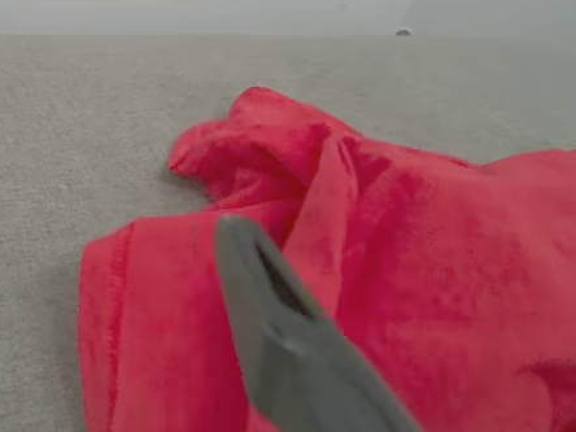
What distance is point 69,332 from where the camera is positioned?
0.237m

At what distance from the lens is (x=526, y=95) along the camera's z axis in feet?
1.682

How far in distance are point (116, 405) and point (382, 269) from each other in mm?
106

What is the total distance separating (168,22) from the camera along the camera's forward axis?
0.655 metres

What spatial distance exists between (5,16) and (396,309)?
1.513 ft

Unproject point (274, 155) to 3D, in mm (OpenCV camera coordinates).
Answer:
(-6, -26, 286)

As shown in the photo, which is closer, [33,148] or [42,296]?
[42,296]

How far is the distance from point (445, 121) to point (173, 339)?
0.281 m

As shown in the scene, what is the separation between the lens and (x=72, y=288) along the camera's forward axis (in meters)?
0.250

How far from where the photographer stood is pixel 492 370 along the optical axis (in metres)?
0.230

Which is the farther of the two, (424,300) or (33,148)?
(33,148)

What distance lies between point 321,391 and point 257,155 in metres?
0.222

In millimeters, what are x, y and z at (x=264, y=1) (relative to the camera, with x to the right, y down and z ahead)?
(-23, -237, 714)

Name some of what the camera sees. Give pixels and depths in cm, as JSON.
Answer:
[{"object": "garment", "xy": [432, 315], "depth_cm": 24.1}]

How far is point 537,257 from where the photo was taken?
0.821 feet

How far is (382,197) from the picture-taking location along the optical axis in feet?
0.858

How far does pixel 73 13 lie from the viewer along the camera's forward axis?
1.891 ft

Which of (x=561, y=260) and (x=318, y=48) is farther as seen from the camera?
(x=318, y=48)
